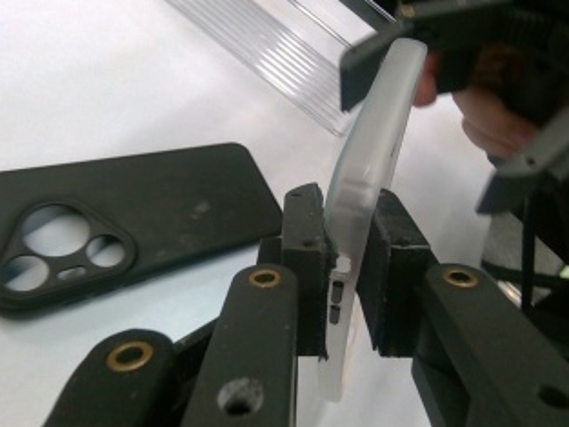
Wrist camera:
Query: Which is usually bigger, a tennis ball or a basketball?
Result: A basketball
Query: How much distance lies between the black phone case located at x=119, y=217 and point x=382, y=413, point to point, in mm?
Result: 190 mm
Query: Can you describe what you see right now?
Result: A gripper's dark jaws hold a pale, translucent case-like object upright over a white surface, with a black phone case lying to the left and another dark mechanical part and a hand at the upper right.
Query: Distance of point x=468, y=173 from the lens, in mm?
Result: 413 mm
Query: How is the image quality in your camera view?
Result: The picture is a bit soft and grainy, but the main objects are easy to make out.
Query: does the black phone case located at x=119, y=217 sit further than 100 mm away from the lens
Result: Yes
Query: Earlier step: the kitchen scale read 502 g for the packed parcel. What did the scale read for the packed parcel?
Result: 502 g
